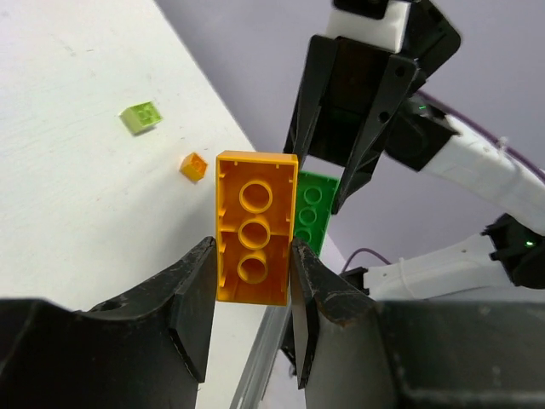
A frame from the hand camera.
From the viewpoint of someone looking back toward the camera, is the orange lego near 256,182 left of the green lego near 142,117?
a: yes
b: no
Answer:
a
With the photo rotated by two full turns, is the green lego near 142,117 to the right or left of the orange lego near 256,182?
a: right
b: left
Answer:
b
